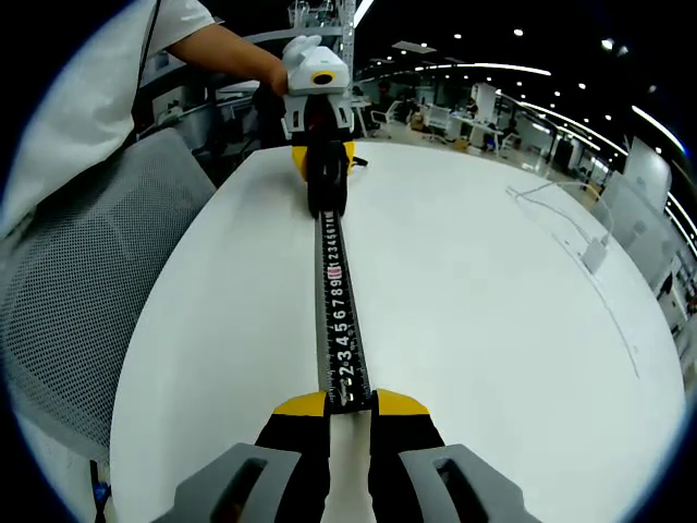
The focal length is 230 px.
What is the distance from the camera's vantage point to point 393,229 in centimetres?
25.7

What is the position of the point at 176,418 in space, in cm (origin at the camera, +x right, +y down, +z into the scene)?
(-11.6, 9.5, 9.9)

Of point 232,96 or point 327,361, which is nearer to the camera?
point 327,361

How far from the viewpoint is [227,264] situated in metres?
0.210

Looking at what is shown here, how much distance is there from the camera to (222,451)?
0.091 metres

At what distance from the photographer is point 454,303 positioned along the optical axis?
0.592ft

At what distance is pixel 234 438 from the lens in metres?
0.099

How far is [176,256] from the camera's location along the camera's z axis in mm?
218

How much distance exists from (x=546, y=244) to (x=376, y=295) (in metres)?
0.283

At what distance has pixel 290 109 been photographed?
248mm

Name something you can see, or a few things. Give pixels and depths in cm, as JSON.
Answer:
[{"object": "blade", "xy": [337, 327], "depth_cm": 15.6}, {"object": "case", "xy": [327, 174], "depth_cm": 24.1}]

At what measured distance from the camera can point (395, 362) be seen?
144mm

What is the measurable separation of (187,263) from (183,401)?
0.157 metres

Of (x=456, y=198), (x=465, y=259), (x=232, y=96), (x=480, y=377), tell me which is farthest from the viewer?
(x=232, y=96)

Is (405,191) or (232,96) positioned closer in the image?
(405,191)

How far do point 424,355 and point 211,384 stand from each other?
5.82 inches

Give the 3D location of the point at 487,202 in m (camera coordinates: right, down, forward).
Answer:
(0.230, -0.125, 0.327)

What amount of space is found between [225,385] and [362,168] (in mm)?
410
